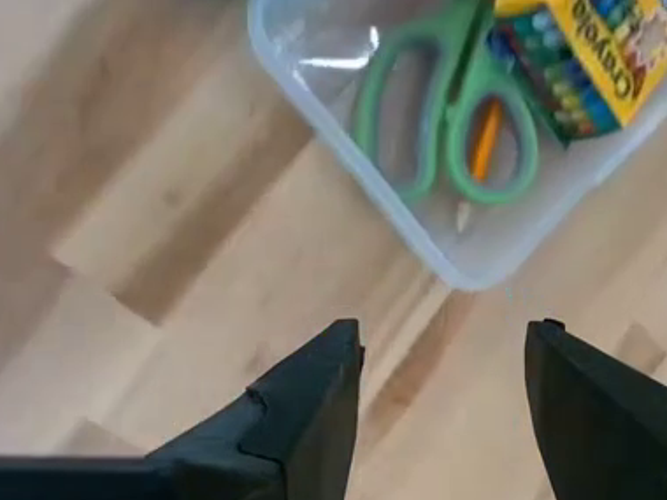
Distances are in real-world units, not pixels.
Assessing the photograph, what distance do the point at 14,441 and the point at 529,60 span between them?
0.232m

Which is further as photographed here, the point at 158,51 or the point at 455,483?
the point at 455,483

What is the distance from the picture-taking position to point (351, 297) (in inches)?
9.14

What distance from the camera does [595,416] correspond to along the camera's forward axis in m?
0.073

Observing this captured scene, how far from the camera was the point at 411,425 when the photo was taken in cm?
24.4

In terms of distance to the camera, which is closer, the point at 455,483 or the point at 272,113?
the point at 272,113

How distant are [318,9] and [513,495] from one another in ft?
0.757

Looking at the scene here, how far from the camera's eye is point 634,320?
0.883 ft

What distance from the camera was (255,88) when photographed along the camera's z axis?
0.708 feet

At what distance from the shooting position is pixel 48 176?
20.2 centimetres

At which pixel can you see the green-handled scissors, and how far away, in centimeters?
[439,120], 22.9 centimeters

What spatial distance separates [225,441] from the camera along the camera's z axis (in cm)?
6.3

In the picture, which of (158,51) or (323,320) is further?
(323,320)

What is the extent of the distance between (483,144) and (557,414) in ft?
0.540

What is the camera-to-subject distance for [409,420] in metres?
0.243

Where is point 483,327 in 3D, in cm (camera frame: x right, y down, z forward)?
(6.7, 3.5, 24.8)

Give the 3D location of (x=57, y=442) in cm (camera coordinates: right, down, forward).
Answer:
(-9.6, 6.8, 21.0)

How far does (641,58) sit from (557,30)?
39mm
